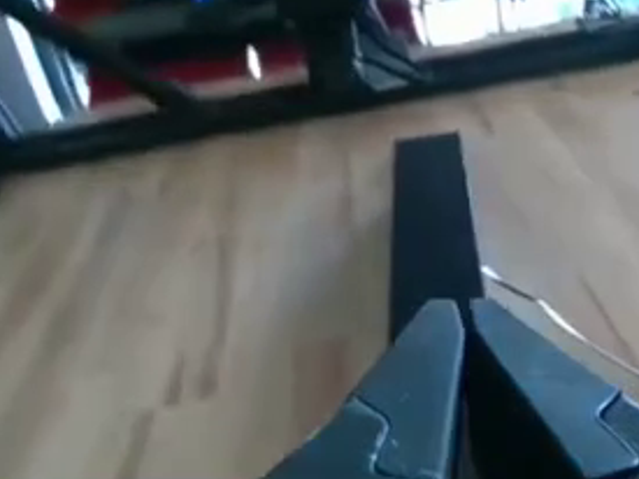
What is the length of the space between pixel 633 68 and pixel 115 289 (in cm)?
51.3

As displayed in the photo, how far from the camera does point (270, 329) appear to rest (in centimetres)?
46.7

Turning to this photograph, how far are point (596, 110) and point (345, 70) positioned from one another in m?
0.246

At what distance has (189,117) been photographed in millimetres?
779

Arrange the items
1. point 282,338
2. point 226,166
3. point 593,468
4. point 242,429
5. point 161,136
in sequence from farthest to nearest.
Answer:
point 161,136
point 226,166
point 282,338
point 242,429
point 593,468

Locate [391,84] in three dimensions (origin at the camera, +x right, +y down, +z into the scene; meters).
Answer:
(0.073, -0.154, 0.741)

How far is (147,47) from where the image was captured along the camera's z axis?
3.575 feet

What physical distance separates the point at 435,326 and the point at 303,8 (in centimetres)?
65.6

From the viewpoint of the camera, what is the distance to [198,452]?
39.1 centimetres

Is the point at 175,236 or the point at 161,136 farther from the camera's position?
the point at 161,136

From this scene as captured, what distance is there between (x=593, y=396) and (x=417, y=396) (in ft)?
0.057

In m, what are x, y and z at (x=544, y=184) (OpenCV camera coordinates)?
(0.168, -0.041, 0.546)

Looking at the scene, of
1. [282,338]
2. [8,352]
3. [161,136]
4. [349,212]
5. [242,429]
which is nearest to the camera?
[242,429]

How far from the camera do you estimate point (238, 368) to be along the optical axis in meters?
0.441

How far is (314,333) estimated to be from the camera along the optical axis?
0.452 meters

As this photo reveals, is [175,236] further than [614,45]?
No

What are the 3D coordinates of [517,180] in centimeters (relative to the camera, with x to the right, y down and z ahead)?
(15.0, -4.5, 55.8)

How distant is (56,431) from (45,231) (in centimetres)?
26.6

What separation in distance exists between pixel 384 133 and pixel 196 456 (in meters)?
0.383

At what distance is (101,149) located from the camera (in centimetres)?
78.4

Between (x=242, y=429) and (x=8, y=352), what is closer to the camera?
(x=242, y=429)

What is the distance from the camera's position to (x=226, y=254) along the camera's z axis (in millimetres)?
558

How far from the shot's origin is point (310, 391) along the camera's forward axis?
0.411 meters
